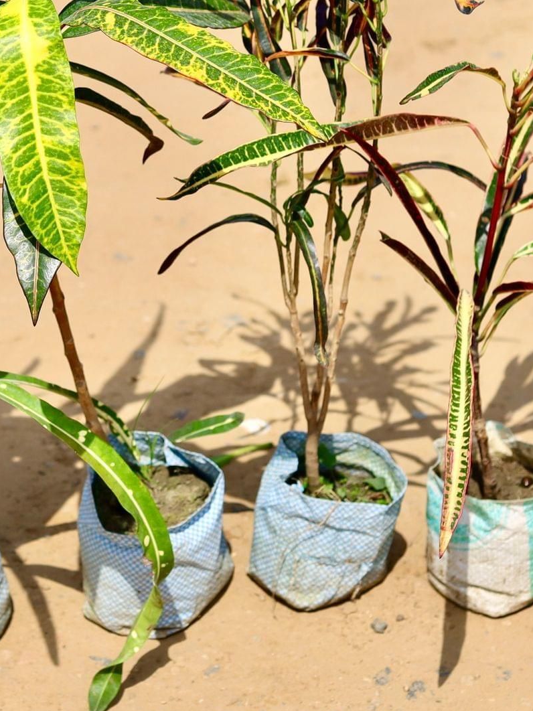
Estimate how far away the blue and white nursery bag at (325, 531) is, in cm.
233.6
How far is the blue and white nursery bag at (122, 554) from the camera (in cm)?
230.1
